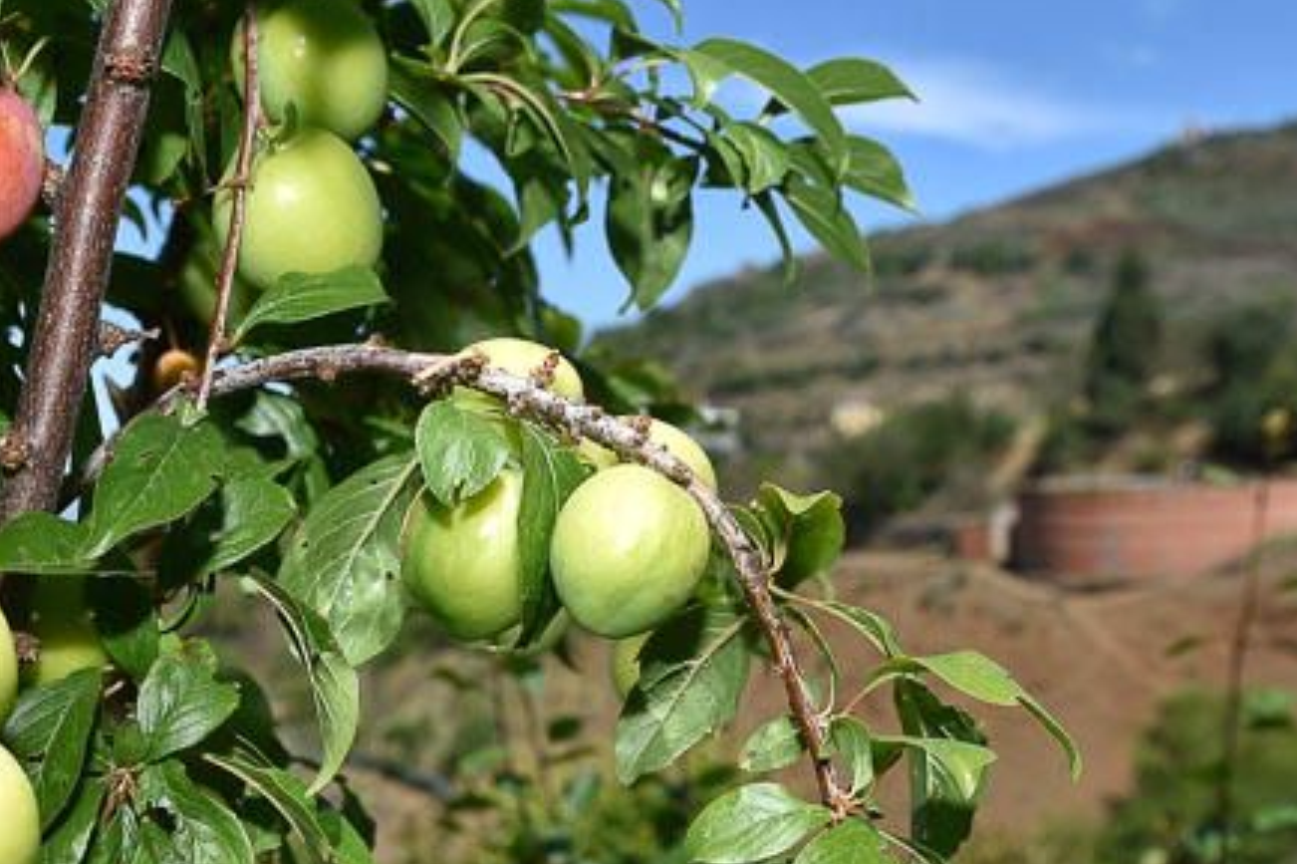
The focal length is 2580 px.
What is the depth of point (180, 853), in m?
0.625
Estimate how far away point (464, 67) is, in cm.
76.1
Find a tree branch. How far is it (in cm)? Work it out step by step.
Location: (581, 429)
Edges: (234, 363), (850, 793)
Size in pixels = √((850 − 234)² + (793 − 363)²) = 751 px
True size ≈ 17.7 cm
Distance = focal length × true size ÷ size in pixels = 2580 × 17.7 ÷ 751 = 60.8 cm
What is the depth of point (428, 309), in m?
0.799
